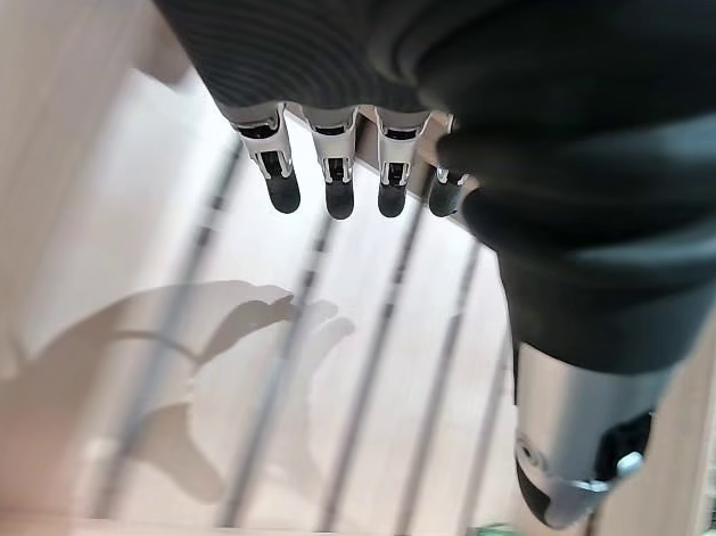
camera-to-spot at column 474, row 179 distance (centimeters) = 6.0
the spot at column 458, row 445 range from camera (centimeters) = 30.1
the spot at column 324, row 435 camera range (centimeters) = 24.5
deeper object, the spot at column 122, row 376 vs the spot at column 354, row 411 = spot at column 354, row 411
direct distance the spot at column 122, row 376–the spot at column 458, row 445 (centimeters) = 25.9
